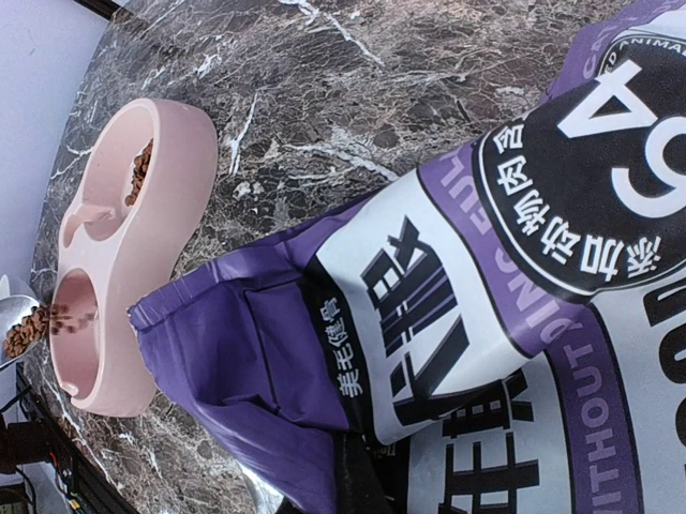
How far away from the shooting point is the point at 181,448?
25.7 cm

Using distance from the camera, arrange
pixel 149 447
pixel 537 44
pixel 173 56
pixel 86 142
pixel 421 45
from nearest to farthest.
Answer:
pixel 537 44, pixel 421 45, pixel 149 447, pixel 173 56, pixel 86 142

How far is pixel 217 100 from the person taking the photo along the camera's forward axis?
0.963ft

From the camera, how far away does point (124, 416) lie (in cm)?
28.5

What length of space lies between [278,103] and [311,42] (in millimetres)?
58

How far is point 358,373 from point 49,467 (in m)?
0.606

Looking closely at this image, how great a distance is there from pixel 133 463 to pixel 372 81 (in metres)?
0.395

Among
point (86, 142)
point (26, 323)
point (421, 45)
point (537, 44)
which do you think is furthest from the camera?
point (86, 142)

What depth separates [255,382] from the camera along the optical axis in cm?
8.8

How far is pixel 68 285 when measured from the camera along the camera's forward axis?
0.301 metres

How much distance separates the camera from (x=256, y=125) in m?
0.264

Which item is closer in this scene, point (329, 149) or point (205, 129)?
point (329, 149)

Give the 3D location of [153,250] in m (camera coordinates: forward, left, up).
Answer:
(0.263, 0.140, 0.006)

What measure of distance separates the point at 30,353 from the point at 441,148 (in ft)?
2.182

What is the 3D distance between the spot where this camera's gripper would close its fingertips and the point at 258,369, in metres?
0.030

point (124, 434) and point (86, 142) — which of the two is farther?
point (86, 142)

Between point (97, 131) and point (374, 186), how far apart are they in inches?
16.94

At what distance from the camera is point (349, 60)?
23.3 cm

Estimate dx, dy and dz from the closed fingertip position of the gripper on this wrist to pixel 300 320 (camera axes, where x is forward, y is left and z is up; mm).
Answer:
(14, 10, 33)

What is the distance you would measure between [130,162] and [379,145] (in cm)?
25.9

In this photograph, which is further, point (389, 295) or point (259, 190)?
point (259, 190)

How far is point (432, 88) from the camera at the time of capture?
0.662 feet

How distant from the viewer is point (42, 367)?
0.425m

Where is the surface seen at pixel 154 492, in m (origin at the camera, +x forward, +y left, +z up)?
(0.270, 0.168, -0.220)

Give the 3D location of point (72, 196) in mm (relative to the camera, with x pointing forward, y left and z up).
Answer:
(424, 368, 87)

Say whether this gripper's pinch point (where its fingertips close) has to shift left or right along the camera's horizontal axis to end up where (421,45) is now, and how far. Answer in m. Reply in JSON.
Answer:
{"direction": "right", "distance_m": 0.058}

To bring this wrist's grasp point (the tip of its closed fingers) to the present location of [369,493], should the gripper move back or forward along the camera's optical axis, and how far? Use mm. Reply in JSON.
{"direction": "back", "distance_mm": 34}
